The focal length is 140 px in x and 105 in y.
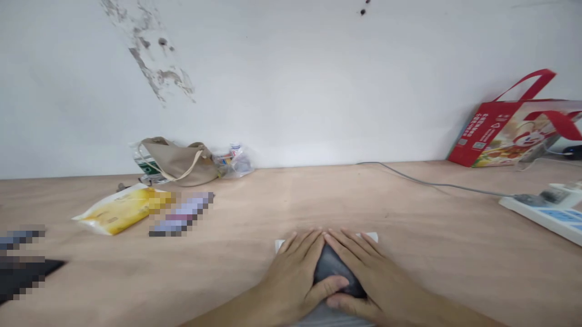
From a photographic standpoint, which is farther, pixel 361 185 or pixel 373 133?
pixel 373 133

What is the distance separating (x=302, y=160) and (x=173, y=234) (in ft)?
1.578

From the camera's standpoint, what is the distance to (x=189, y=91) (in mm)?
489

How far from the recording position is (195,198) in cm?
42.6

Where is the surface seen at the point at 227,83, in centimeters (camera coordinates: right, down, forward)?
(-25.4, -38.8, 52.1)

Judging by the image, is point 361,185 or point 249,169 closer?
point 361,185

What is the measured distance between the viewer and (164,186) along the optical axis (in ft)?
1.818

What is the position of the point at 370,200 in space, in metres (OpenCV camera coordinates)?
(0.198, 0.133, 0.390)

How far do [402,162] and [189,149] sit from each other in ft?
2.583

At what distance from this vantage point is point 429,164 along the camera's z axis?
0.558 m

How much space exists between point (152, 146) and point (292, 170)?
1.525 ft

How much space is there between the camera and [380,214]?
33.8 centimetres

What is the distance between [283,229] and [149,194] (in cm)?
41.1

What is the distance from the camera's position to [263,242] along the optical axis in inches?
11.35

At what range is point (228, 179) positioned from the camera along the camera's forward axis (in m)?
0.553

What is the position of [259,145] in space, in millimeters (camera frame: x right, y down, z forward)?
(-158, -98, 599)

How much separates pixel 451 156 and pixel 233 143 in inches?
33.96

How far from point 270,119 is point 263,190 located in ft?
1.210

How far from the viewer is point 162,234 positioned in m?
0.331

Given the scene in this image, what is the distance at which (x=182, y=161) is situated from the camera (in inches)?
17.88
